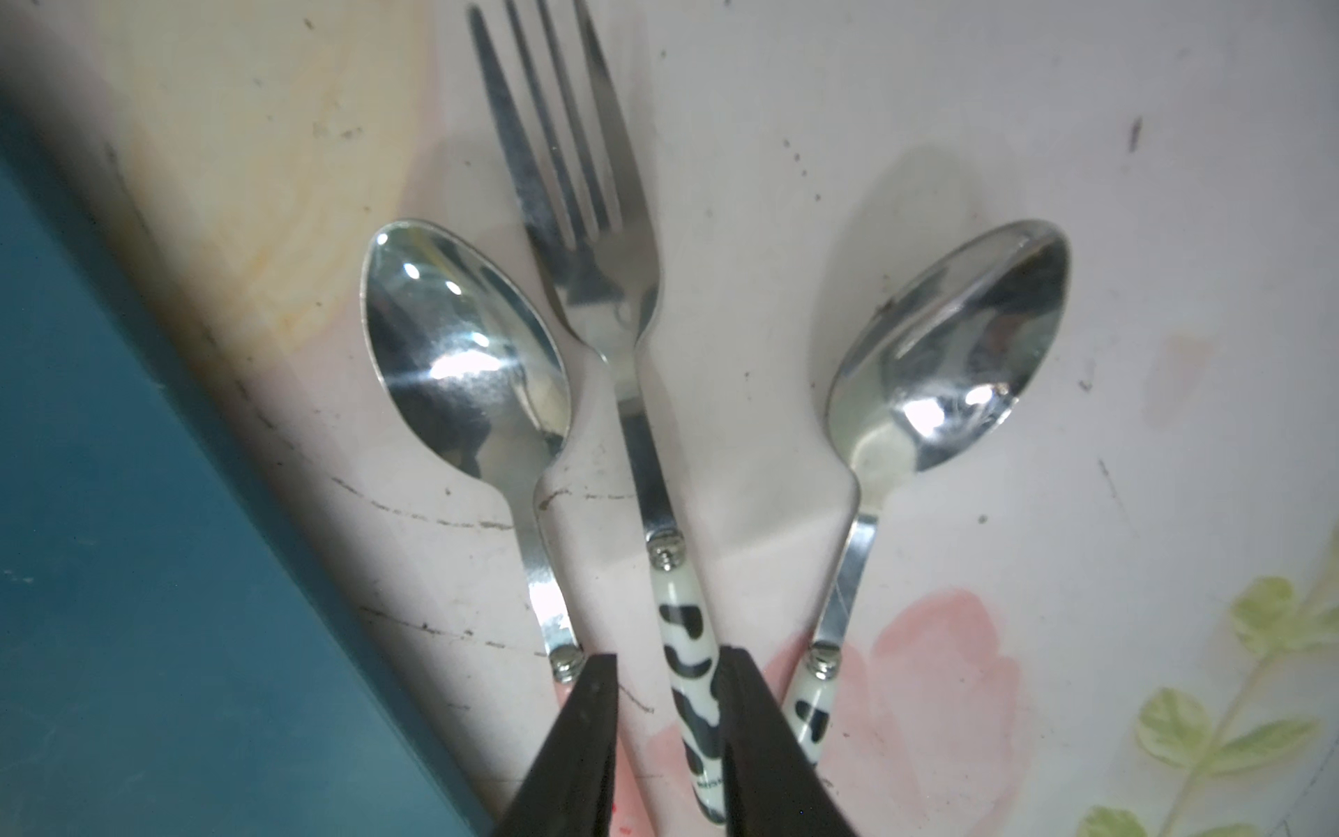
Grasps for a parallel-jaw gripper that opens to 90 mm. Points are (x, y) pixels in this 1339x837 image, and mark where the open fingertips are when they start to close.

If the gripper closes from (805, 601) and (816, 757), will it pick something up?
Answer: Yes

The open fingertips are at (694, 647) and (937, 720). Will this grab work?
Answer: No

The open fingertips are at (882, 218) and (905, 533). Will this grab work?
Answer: No

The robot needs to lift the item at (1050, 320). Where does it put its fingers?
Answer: [[820, 273], [1006, 442]]

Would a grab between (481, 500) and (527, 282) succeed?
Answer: No

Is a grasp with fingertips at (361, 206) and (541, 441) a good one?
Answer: No

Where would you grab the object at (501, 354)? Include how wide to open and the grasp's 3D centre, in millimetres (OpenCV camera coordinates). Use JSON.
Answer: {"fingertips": [[403, 435], [607, 361]], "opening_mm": 46, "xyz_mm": [-33, -2, 96]}

